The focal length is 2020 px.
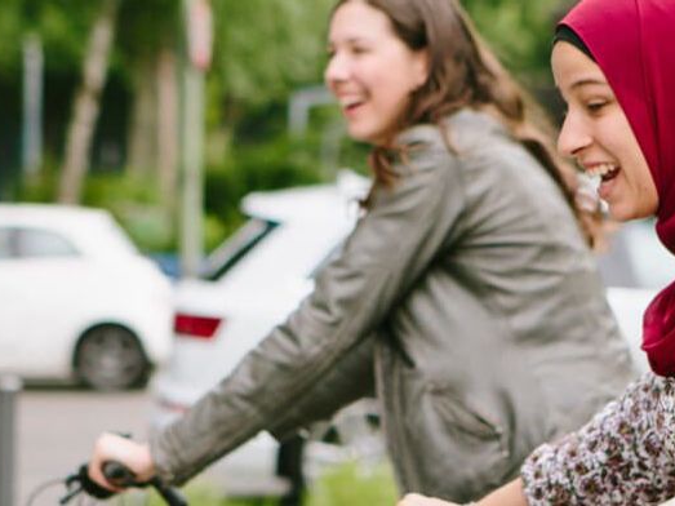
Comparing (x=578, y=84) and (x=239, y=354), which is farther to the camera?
(x=239, y=354)

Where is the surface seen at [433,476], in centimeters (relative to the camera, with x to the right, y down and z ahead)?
(14, 33, 300)

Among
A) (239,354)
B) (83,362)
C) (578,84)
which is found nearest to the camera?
(578,84)

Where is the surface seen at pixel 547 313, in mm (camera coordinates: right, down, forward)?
(319, 91, 3056)

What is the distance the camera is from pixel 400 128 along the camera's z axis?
10.5ft

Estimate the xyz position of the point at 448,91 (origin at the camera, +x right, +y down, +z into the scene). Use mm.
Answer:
(175, -255, 3177)

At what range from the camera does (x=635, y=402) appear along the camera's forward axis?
88.2 inches

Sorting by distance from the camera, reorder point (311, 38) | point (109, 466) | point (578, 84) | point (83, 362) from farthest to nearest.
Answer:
1. point (311, 38)
2. point (83, 362)
3. point (109, 466)
4. point (578, 84)

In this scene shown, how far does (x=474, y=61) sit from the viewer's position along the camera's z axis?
10.7ft

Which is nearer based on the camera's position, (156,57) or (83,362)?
(83,362)

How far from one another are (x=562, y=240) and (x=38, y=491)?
90cm

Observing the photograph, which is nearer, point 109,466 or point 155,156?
point 109,466

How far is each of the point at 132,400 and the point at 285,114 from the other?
3565cm

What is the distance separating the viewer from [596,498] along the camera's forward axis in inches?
90.3

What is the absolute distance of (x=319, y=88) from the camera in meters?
39.1

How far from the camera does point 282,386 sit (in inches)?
120

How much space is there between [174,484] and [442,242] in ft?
1.78

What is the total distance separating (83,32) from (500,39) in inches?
307

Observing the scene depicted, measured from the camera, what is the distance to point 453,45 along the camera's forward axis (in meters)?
3.20

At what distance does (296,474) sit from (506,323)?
5285 millimetres

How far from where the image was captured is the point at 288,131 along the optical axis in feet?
98.3

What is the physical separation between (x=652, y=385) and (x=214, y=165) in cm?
2568

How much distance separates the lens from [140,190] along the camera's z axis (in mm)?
28897
